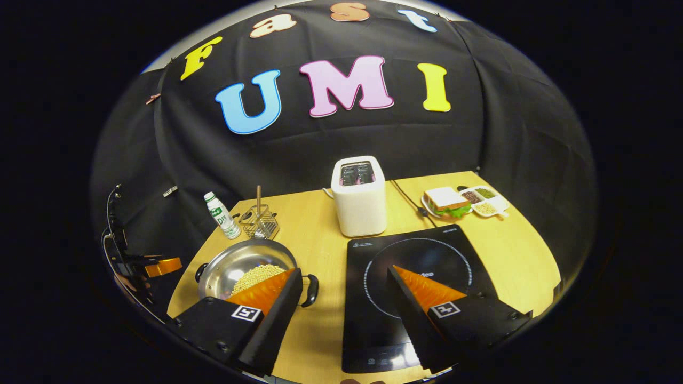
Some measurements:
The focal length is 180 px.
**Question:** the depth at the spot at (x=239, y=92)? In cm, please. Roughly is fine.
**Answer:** Roughly 53 centimeters from the viewpoint.

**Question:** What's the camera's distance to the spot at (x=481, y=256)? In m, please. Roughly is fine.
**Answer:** It's about 0.28 meters away.

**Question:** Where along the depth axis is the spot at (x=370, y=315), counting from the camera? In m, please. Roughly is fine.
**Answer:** Approximately 0.21 meters.

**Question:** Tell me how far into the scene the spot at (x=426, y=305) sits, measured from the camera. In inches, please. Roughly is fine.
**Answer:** Looks like 3 inches.

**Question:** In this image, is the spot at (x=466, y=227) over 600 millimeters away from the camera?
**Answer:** no

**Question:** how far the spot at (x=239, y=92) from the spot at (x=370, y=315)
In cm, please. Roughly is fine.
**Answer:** Roughly 95 centimeters in a straight line.

